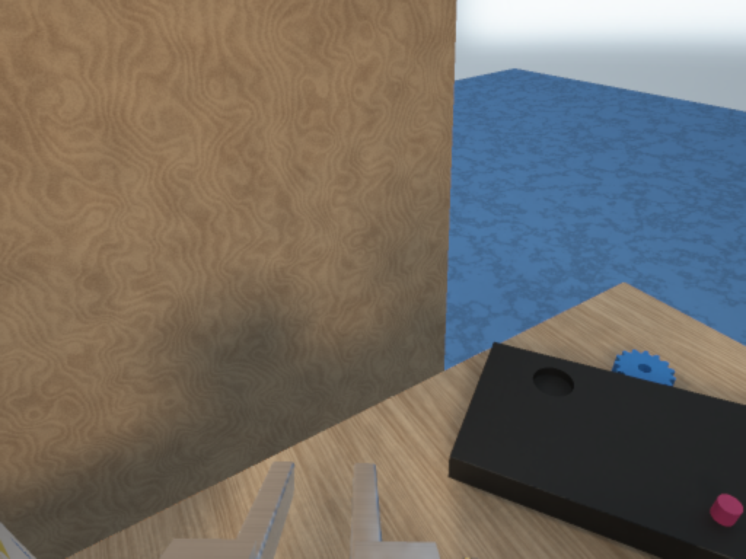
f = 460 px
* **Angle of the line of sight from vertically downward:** 55 deg
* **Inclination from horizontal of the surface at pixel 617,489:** 0 deg
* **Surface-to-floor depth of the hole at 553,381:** 0.7 cm
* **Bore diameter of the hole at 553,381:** 2.8 cm
